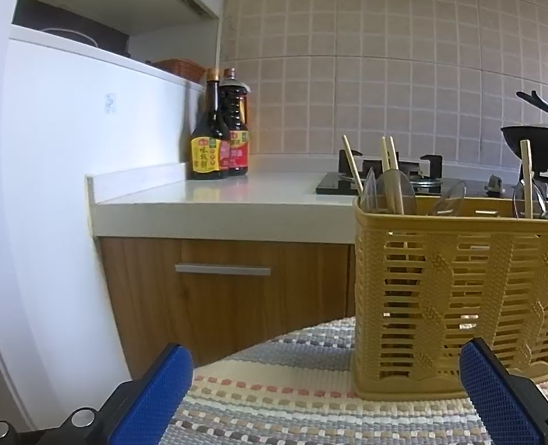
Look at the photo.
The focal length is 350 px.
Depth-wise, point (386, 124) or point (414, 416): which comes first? point (414, 416)
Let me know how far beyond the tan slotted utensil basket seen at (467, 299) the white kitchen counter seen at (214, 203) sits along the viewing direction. about 10.1 inches
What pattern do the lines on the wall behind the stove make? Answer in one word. Grid
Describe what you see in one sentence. A yellowish-brown plastic basket holding spoons and chopsticks stands on a woven, multicoloured mat between two blue-padded gripper fingers, with a kitchen counter, two dark sauce bottles, a stove and a tiled wall behind it.
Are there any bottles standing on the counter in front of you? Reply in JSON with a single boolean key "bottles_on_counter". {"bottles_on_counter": true}
